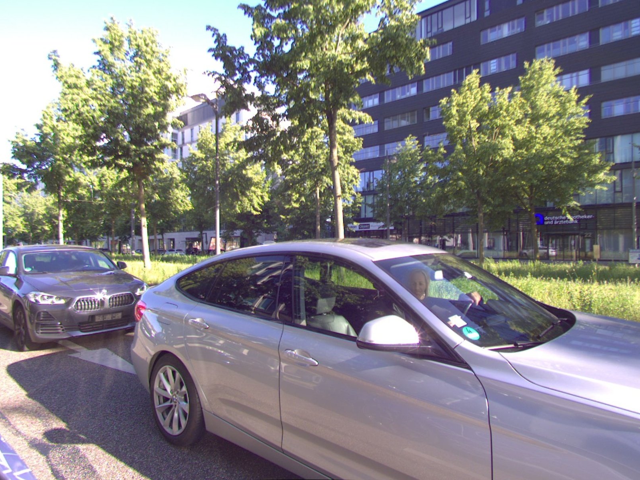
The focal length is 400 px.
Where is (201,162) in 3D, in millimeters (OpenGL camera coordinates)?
(-9464, 6025, -31498)

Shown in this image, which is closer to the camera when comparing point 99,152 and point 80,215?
point 99,152

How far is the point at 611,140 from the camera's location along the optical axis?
120 feet

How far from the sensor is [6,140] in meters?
20.6

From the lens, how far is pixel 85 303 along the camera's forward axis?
18.5ft

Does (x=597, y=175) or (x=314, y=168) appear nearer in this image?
(x=314, y=168)

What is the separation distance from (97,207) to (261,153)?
1658 inches

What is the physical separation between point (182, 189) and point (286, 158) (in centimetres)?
2865

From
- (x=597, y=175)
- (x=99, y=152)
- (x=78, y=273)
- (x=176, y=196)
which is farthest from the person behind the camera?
(x=176, y=196)

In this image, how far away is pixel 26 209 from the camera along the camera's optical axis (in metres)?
62.2

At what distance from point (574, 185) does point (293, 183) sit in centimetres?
1810

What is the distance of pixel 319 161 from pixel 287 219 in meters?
13.6

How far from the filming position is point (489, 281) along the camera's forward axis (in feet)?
9.01

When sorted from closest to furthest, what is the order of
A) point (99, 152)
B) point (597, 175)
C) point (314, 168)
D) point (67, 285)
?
point (67, 285)
point (99, 152)
point (314, 168)
point (597, 175)

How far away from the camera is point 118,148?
589 inches

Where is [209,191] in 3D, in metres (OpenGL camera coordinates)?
(-8.97, 3.79, -31.94)

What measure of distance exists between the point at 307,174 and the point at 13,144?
16.0 m

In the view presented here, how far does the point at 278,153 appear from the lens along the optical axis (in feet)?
38.0

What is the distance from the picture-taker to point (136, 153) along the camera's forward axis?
15.8m

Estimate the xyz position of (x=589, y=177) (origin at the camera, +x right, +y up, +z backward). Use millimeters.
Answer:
(18664, 4212, -28353)

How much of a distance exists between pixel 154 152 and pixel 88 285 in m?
10.6

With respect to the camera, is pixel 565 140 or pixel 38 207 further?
pixel 38 207

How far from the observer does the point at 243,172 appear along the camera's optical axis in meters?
30.7
